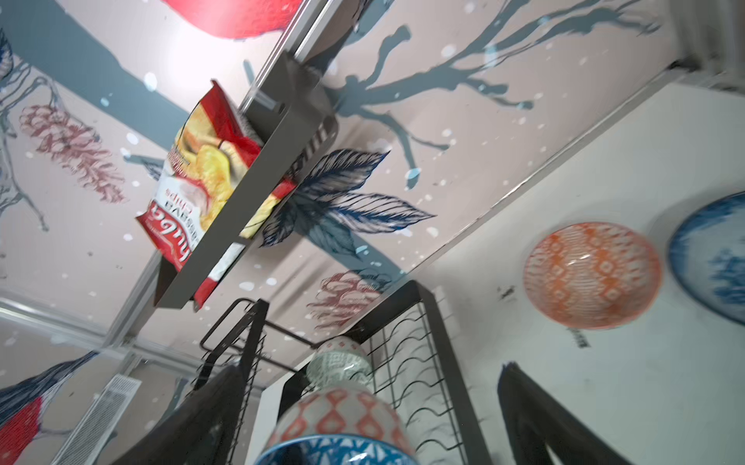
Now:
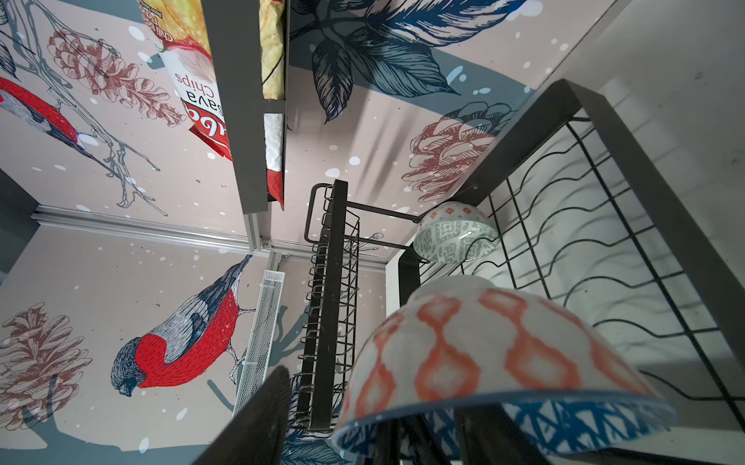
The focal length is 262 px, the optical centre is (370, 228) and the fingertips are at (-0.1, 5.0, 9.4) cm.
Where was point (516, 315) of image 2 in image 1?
[369, 406]
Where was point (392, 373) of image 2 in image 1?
[306, 421]
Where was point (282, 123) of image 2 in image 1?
[241, 250]
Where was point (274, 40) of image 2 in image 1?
[266, 212]
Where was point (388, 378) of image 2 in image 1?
[303, 423]
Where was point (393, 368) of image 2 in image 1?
[307, 418]
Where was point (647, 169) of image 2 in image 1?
[447, 343]
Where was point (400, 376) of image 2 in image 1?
[310, 422]
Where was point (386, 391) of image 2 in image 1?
[301, 429]
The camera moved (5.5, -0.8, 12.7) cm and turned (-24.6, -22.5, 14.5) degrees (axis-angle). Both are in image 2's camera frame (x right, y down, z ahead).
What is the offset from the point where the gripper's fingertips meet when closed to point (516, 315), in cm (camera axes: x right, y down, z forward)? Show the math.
Same point in image 1: (369, 406)
Lens distortion: small, but non-square pixels can throw off triangulation
Estimated depth: about 7.7 cm
Right of the camera: about 4.3 cm
Down from the camera: about 2.4 cm
Offset = (right, down, depth) - fingertips = (4.3, 2.4, 7.7) - (-0.1, 5.0, 9.4) = (4.4, -2.6, -1.7) cm
Between the fingers? no
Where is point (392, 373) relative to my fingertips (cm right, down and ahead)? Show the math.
Same point in image 1: (306, 421)
Lens distortion: small, but non-square pixels can throw off triangulation
Estimated depth: about 7.8 cm
Right of the camera: about 0.6 cm
Down from the camera: about 4.0 cm
Offset = (right, down, depth) - fingertips = (0.6, 4.0, 7.8) - (-0.1, 5.0, 9.4) = (0.7, -1.0, -1.6) cm
Between the fingers? maybe
